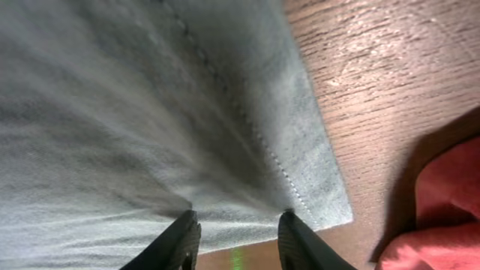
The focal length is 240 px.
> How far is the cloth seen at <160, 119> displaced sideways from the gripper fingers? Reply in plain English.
For the fingers to line up with the cloth seen at <160, 119>, the hand should shift 2 cm left.
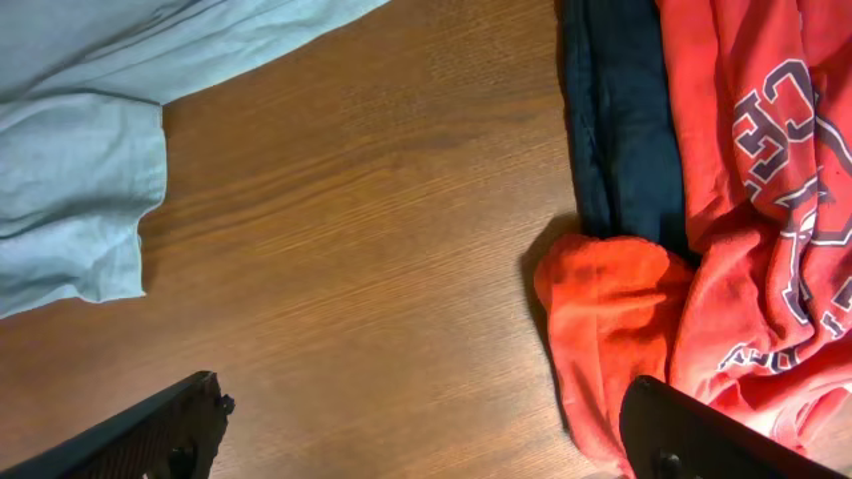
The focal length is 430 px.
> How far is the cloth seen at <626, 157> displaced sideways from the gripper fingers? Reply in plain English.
For the fingers to line up with the cloth seen at <626, 157>, the hand should shift 13 cm right.
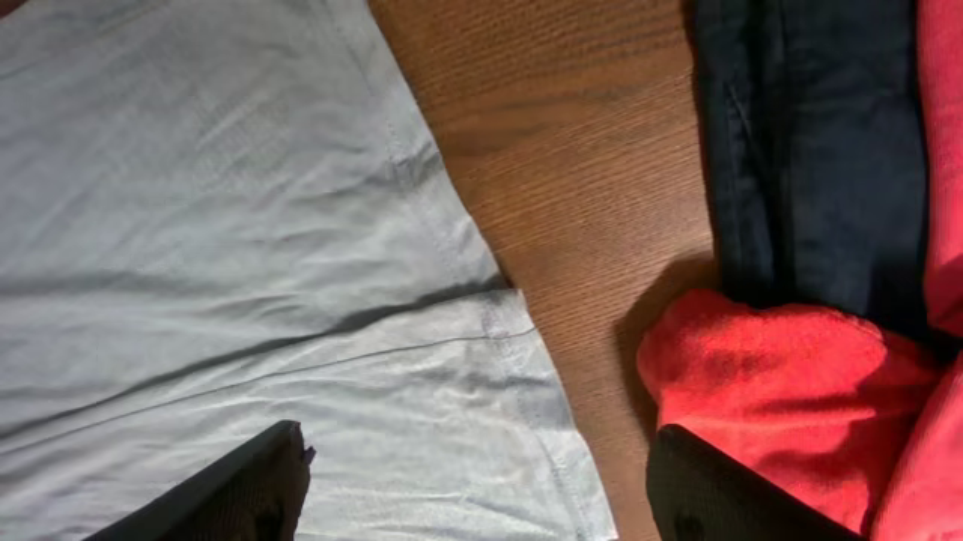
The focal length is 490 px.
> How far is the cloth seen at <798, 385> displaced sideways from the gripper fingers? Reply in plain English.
For the fingers to line up with the cloth seen at <798, 385>, the hand should shift 12 cm right.
